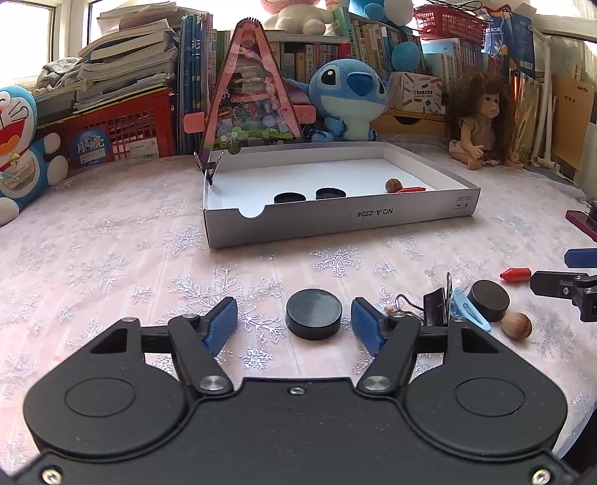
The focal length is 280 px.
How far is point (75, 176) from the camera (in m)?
0.406
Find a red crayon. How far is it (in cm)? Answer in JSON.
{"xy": [516, 274], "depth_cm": 18.3}
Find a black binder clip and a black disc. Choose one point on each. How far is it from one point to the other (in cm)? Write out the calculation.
Black binder clip: pixel (434, 307), depth ≈ 14.1 cm
Black disc: pixel (315, 313), depth ≈ 15.6 cm
Difference across the image ≈ 6.8 cm
Depth difference = 15.6 - 14.1 = 1.5 cm
Distance = √(difference across the image² + depth difference²) = √(6.8² + 1.5²) = 7.0 cm
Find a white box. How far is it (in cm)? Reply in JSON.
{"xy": [410, 214], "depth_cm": 26.3}
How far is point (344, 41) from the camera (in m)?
0.485
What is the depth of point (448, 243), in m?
0.239
